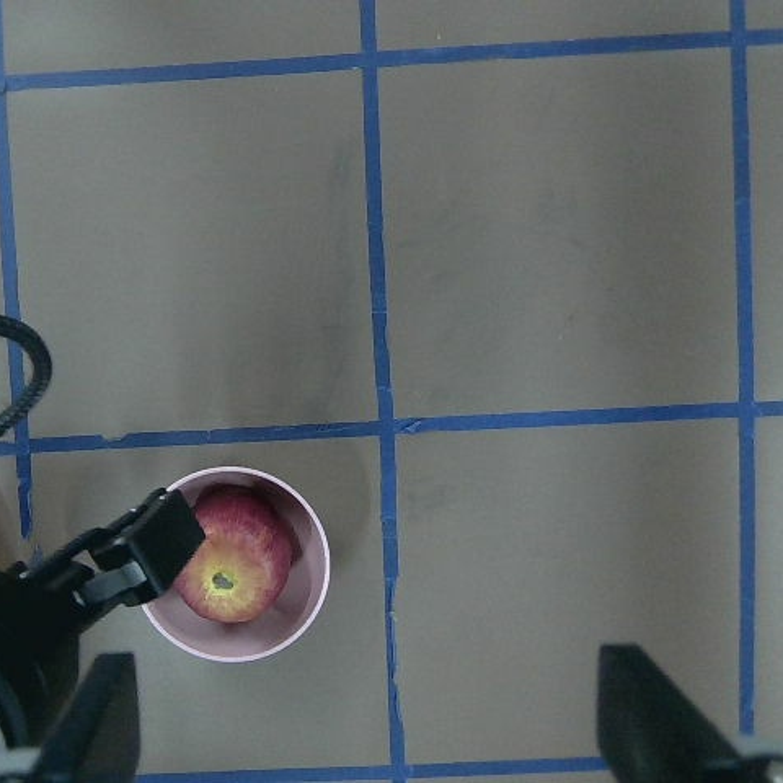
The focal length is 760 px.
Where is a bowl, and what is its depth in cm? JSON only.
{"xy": [229, 643], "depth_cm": 46.8}
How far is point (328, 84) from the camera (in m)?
0.49
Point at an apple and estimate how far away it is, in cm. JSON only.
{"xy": [232, 579], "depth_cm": 43.6}
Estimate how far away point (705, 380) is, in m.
0.49
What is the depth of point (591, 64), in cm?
48.1
